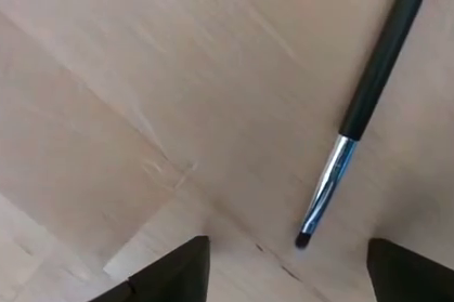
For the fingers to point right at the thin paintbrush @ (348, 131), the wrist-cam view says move up.
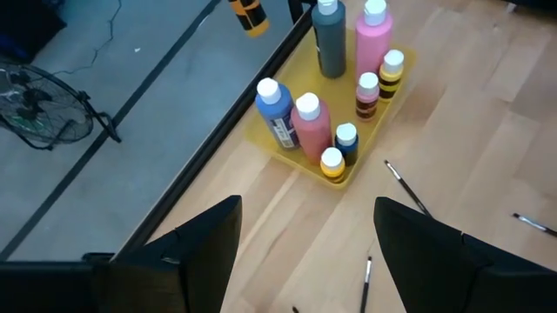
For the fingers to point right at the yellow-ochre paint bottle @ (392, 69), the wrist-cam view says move up.
